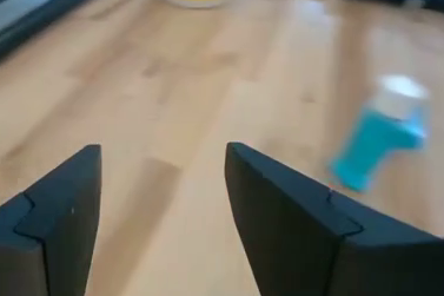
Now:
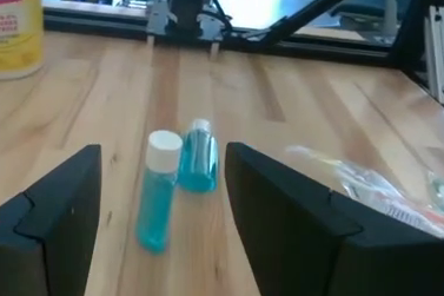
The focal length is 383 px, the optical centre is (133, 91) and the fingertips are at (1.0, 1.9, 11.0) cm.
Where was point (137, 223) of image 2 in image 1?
[340, 162]
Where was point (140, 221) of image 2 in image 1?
[344, 160]
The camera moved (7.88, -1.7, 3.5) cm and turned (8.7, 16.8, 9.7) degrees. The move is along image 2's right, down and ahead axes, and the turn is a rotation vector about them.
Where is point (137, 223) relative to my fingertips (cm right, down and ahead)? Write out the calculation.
Match in image 1: (340, 162)
Lens distortion: small
With the camera's turn undone = (340, 162) rotated by (-8.7, -16.8, -9.7) degrees = (229, 188)
Disparity in x = 229 − 137 = 92 px
Pixels from centre = 229 − 133 = 96 px
Depth = (focal length × move right − pixels from centre × move ahead) / disparity = (383 × 7.88 − 96 × 3.5) / 92 = (3018.04 − 336) / 92 = 2682.04 / 92 = 29.2 cm
Right of the camera = (x − centre x) × depth / focal length = (137 − 133) × 29.2 / 383 = 0.3 cm
Down from the camera = (y − centre y) × depth / focal length = (223 − 91) × 29.2 / 383 = 10.1 cm
Offset = (right, down, depth) − fingertips = (0.3, 10.1, 29.2) − (1.0, 1.9, 11.0) = (-0.7, 8.2, 18.2) cm
Would closing now pinch that exact spot? no
